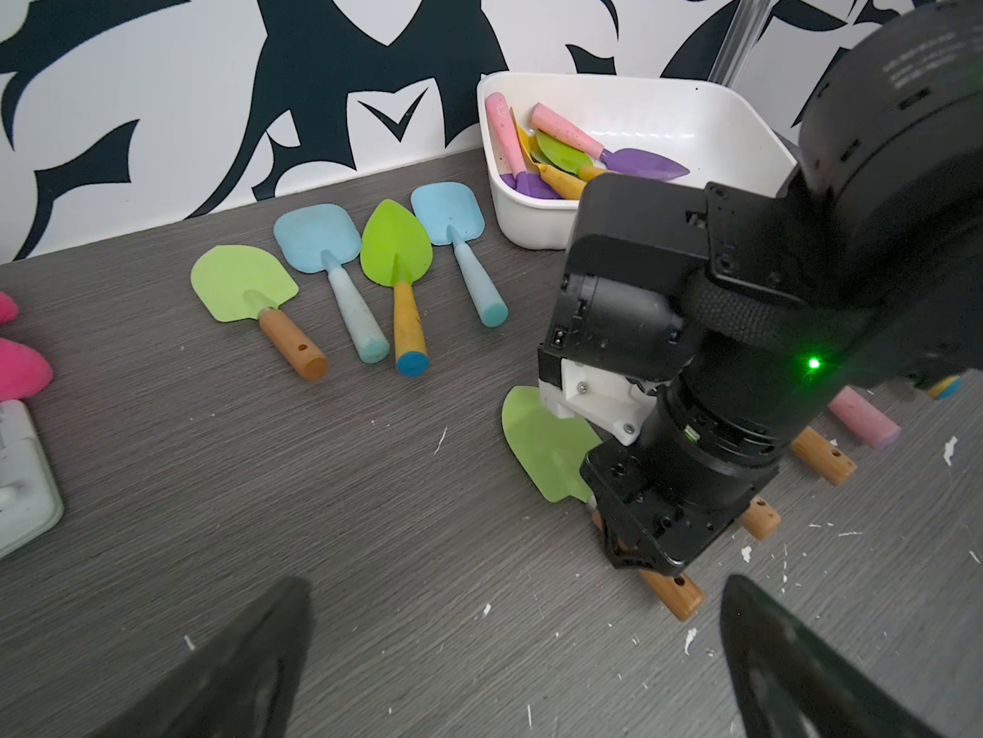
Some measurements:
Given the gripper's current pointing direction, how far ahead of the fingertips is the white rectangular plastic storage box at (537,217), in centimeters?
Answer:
I'd say 36 cm.
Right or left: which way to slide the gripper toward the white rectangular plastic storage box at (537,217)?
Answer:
Right, as far as I can tell.
